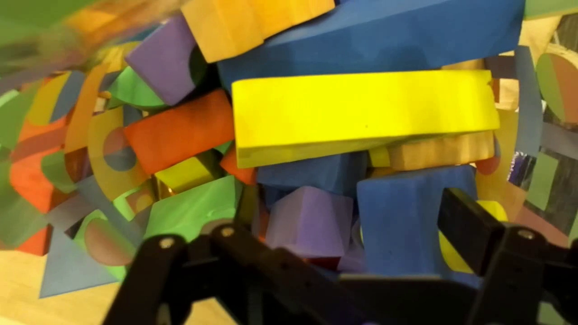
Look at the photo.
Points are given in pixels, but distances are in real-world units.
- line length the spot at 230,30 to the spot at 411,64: 10.9 cm.
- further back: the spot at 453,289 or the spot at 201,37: The spot at 201,37.
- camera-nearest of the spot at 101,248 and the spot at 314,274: The spot at 314,274.
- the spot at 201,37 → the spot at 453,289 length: 17.7 cm.
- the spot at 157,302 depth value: 8.1 cm.
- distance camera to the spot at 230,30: 19.0 cm.
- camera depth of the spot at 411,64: 20.0 cm.
